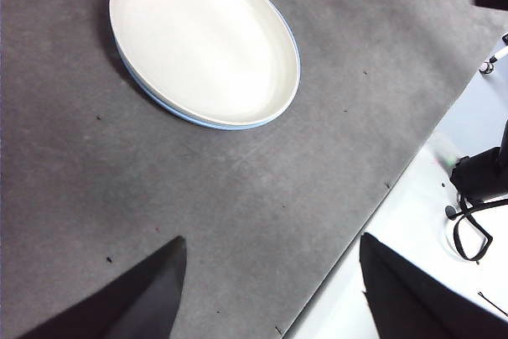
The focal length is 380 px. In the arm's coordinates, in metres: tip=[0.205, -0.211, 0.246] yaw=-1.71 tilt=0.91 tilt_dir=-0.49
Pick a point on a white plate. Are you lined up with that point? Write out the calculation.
White plate: at (211, 49)
Spot straight below the gripper: (162, 310)
Error right in the picture ~ 0.014 m
Error up in the picture ~ 0.265 m
Picture right, in the arm's axes = (cos(yaw), sin(yaw)) = (cos(-1.71), sin(-1.71)) = (-0.139, -0.990)
Picture up, in the arm's axes = (-sin(yaw), cos(yaw)) = (0.990, -0.139)
Move = error right * picture right + error up * picture up = 0.014 * (-0.139, -0.990) + 0.265 * (0.990, -0.139) = (0.260, -0.051) m
New position = tip + move = (0.205, -0.211) + (0.260, -0.051) = (0.465, -0.262) m
Length of the move = sqrt(0.260**2 + (-0.051)**2) = 0.265 m
Lined up (within 0.02 m)? 0.265 >= 0.02, so no
